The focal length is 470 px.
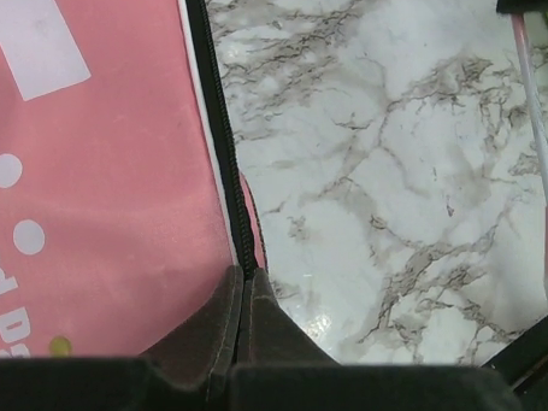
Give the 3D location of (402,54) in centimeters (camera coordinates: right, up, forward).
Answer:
(10.0, 11.7, 37.0)

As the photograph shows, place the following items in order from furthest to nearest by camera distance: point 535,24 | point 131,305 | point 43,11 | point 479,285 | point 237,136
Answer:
point 535,24 > point 479,285 > point 237,136 > point 43,11 > point 131,305

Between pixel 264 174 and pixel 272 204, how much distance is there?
2.0 centimetres

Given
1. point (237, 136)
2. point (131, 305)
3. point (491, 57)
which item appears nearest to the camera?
point (131, 305)

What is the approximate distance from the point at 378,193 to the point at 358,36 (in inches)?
4.74

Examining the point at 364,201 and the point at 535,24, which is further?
the point at 535,24

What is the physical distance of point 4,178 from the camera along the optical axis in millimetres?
159

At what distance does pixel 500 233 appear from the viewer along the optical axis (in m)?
0.370

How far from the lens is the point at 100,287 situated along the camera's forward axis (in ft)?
0.496

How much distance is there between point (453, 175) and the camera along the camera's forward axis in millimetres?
363

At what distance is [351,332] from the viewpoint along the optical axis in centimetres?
29.4

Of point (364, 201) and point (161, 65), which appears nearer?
point (161, 65)

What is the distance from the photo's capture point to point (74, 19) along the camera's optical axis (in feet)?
0.564

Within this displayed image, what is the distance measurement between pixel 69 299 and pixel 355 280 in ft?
0.638

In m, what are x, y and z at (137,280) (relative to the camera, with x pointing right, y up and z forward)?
(-0.044, -0.024, 0.151)

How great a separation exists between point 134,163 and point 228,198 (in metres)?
0.035

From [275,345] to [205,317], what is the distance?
0.021m

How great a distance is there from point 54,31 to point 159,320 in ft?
0.363

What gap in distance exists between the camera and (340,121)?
0.329 metres

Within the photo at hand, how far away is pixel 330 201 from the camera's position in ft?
1.017

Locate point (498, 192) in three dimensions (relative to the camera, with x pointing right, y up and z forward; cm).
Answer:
(18.0, 1.1, 38.0)

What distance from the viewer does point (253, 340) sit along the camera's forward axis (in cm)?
8.8

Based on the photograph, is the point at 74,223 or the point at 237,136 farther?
the point at 237,136
